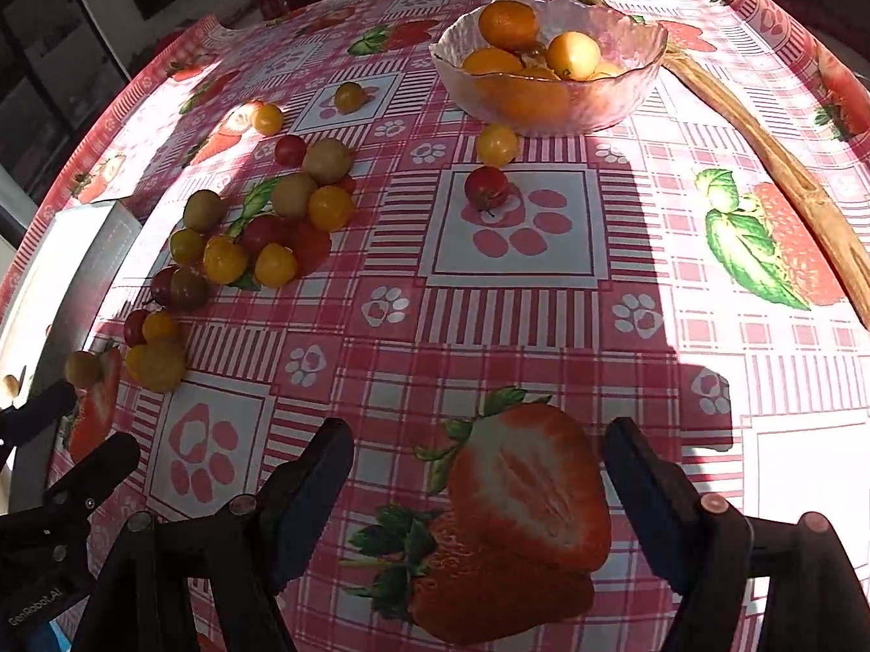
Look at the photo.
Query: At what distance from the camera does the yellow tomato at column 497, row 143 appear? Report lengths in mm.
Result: Somewhere near 171 millimetres.
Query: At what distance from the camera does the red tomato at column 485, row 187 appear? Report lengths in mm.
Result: Somewhere near 157 millimetres.
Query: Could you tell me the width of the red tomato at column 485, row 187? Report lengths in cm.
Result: That'd be about 1.9 centimetres.
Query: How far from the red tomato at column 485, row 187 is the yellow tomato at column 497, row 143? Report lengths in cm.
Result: 3.0 centimetres
